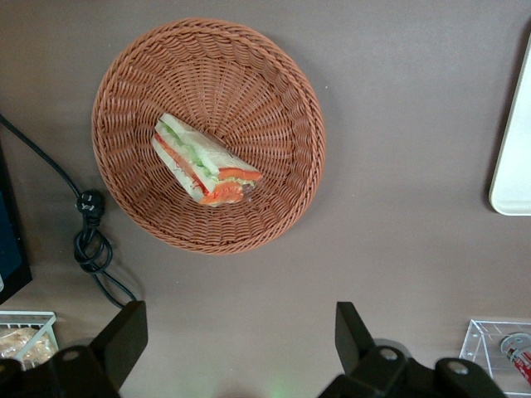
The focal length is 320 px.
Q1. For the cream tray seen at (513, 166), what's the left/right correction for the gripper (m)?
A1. 0.345 m to the right

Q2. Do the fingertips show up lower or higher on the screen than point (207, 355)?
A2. higher

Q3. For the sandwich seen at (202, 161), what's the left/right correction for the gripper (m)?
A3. 0.059 m to the left

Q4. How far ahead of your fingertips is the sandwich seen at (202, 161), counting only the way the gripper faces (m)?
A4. 0.207 m

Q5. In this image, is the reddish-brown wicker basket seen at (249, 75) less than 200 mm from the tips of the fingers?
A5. no

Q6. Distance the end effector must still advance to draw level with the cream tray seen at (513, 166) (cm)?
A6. 27.8 cm

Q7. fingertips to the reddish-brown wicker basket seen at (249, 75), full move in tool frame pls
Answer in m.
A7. 0.009 m to the left, then 0.171 m up, then 0.272 m forward

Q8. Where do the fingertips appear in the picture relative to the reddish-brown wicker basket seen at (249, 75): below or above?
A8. below

